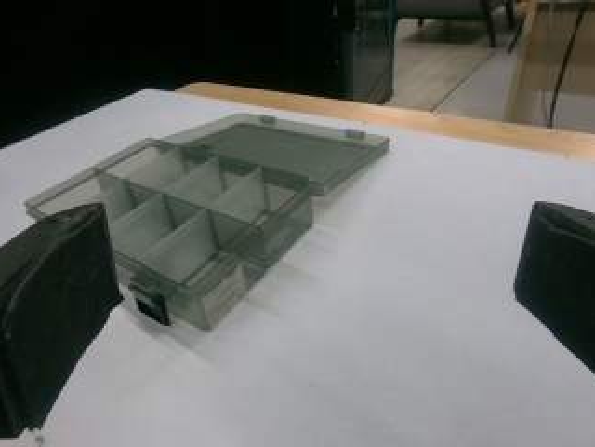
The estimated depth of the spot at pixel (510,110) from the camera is 1.5 meters.
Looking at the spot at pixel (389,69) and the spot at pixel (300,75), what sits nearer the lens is the spot at pixel (300,75).
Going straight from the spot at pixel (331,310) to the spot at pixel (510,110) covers 1.5 meters.
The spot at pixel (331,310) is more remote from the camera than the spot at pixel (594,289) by 0.2 meters.
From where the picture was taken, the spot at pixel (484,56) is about 2.8 meters away.
